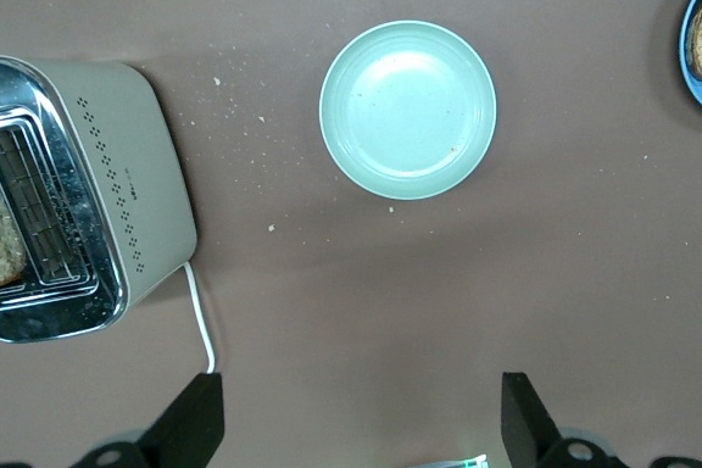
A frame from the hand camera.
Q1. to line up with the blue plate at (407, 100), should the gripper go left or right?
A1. right

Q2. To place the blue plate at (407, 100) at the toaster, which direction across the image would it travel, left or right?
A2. left

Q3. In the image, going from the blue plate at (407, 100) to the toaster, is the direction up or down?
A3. down

